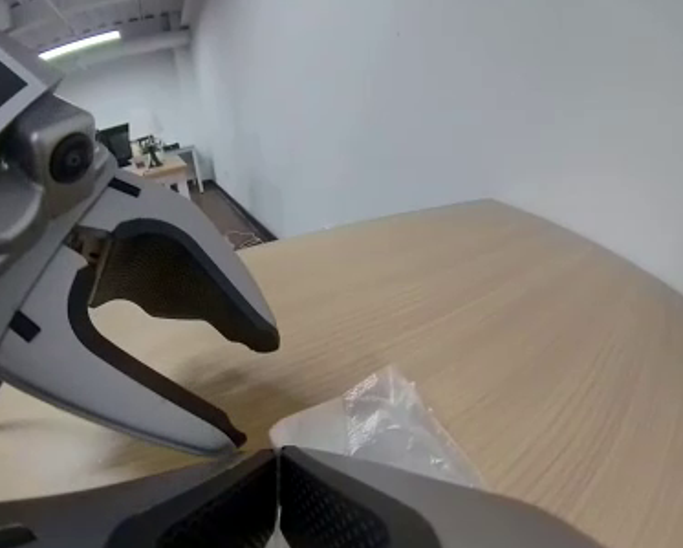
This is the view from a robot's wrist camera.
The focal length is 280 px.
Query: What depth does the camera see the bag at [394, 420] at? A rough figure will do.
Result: 6 inches.
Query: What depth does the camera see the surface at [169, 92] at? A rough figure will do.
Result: 135 inches.
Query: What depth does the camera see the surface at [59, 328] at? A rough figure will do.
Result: 2 inches.
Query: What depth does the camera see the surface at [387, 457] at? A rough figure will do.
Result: 5 inches.
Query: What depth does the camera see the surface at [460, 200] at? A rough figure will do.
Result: 28 inches.
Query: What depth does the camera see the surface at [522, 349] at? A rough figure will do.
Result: 8 inches.
